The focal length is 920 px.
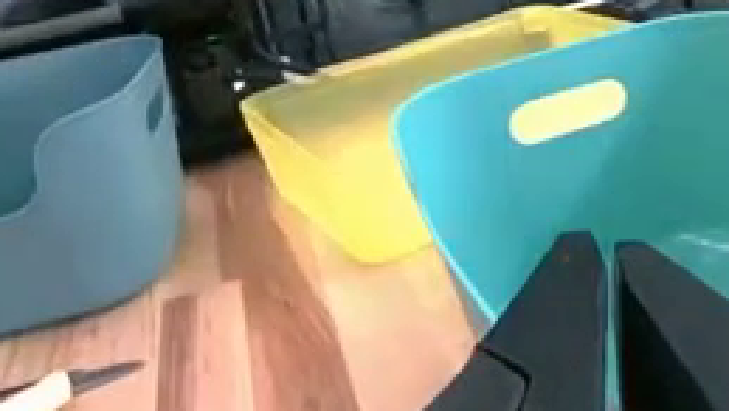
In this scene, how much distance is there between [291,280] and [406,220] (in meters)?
0.074

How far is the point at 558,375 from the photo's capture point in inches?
2.76

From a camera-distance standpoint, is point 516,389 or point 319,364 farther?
point 319,364

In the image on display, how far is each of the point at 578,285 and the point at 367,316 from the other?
0.399 m

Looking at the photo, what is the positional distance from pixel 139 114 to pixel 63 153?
0.051 metres

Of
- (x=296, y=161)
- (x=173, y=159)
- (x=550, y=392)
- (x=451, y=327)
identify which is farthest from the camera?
(x=173, y=159)

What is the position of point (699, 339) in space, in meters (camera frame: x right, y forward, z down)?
(0.028, 0.075, 0.011)

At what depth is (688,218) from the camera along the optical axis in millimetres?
430

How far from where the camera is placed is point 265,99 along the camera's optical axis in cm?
65.2

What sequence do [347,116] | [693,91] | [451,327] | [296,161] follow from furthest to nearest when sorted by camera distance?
[347,116] > [296,161] > [451,327] > [693,91]

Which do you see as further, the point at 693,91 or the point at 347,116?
the point at 347,116

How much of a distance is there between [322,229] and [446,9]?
3238 millimetres

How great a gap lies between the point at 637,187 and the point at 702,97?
0.053 meters

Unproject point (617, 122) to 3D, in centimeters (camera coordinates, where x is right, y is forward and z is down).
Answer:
(11.9, 41.6, -3.9)

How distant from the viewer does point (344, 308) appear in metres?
0.499

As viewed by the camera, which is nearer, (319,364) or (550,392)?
(550,392)

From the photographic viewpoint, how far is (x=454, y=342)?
17.33 inches

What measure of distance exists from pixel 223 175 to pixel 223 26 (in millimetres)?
115

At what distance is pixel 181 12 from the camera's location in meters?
0.704

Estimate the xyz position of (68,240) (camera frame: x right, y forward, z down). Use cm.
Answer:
(-16.0, 54.9, 1.7)

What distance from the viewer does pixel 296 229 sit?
0.605 meters

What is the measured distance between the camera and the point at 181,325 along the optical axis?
1.727 ft

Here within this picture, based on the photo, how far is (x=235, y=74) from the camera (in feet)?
2.469
